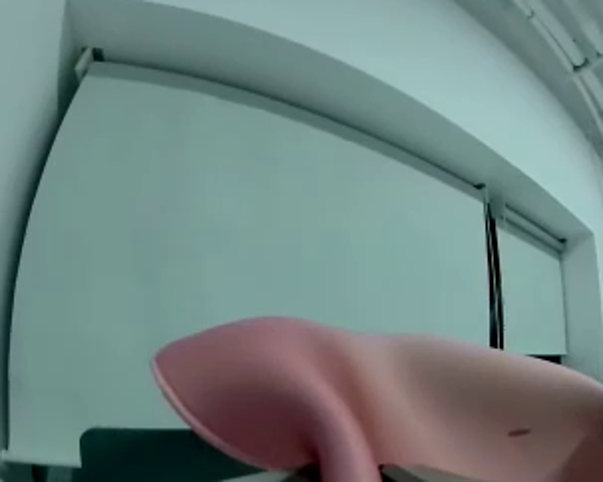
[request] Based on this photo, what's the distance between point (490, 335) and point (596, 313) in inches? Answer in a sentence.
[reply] A string stretched from point (490, 335) to point (596, 313) would measure 35.3 in.
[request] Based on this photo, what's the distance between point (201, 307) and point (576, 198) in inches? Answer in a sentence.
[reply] A string stretched from point (201, 307) to point (576, 198) would measure 68.9 in.
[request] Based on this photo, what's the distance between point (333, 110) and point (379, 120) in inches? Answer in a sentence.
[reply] A string stretched from point (333, 110) to point (379, 120) would measure 5.2 in.
